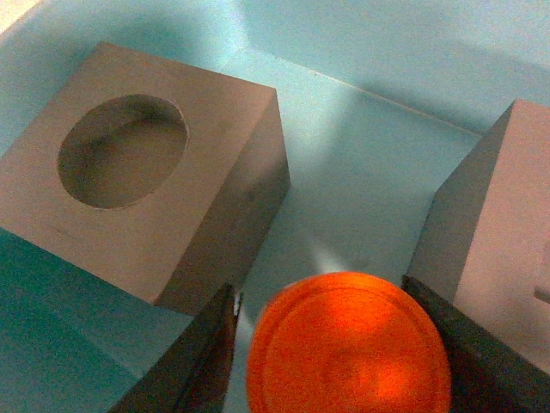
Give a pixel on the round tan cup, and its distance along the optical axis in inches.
Not visible.

